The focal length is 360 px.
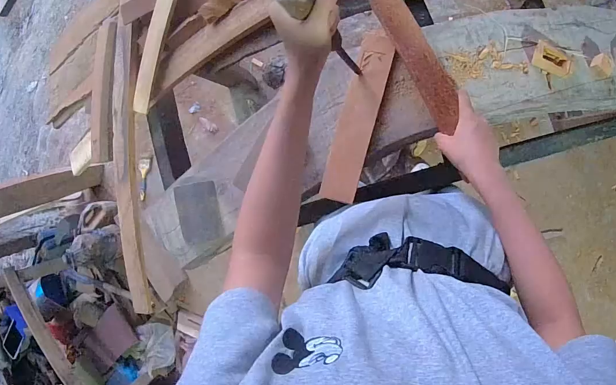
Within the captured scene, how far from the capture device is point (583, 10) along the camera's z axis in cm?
39.5

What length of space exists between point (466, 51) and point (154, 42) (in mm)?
560

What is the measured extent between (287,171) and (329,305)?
0.451 ft

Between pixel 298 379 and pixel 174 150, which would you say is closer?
pixel 298 379

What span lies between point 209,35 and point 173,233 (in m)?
0.369

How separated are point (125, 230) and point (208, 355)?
1.690 feet

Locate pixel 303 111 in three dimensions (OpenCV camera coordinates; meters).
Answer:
(-0.005, -0.081, 0.350)

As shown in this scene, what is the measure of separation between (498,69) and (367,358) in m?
0.449

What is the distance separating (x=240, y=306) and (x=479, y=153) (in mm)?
314

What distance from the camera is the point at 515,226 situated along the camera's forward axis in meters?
0.335

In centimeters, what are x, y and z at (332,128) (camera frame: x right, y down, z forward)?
(3.5, -9.3, 51.2)

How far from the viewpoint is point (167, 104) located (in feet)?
2.314

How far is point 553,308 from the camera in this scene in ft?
0.948

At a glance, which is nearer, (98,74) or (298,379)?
(298,379)

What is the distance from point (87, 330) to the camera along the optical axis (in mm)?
1384

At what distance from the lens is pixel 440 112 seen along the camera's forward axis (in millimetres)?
433

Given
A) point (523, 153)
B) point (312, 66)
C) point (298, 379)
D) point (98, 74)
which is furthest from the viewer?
point (98, 74)

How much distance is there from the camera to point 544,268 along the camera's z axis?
0.998ft

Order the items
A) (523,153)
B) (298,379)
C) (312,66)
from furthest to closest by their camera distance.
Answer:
(523,153)
(312,66)
(298,379)

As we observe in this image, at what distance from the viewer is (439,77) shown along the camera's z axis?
0.427 metres

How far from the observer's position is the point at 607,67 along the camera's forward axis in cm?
37.4

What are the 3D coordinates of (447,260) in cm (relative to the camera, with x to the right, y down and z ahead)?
(13.6, 6.6, 32.6)

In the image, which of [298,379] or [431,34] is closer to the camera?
[298,379]
